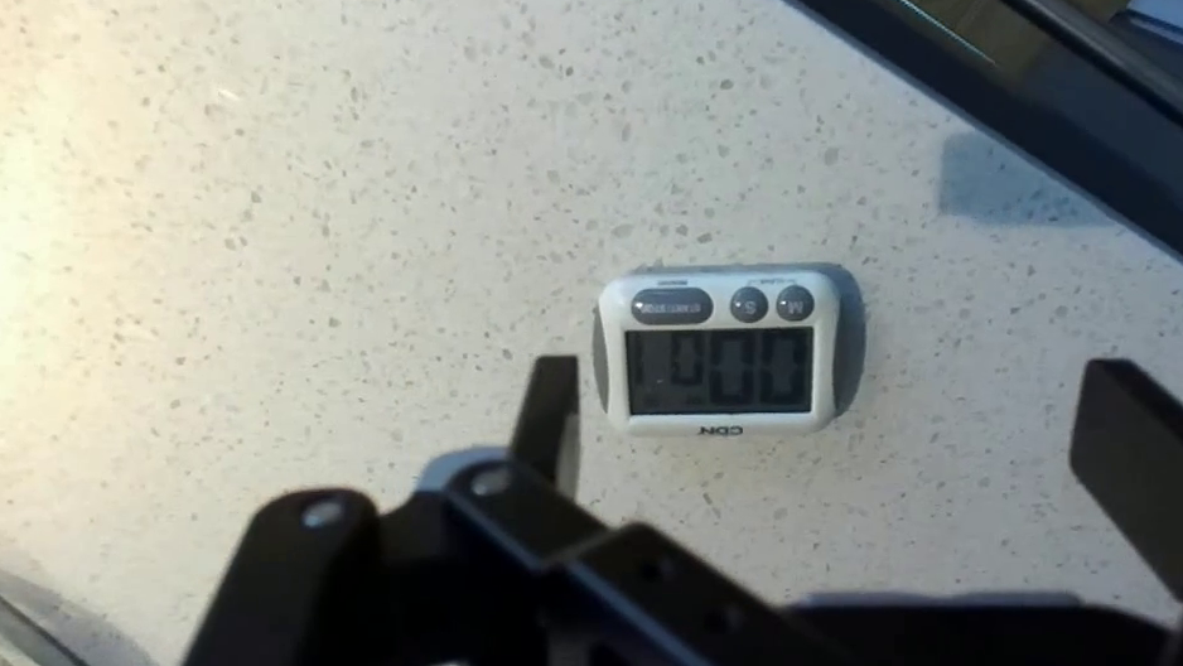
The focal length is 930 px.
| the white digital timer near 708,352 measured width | 7.9 cm |
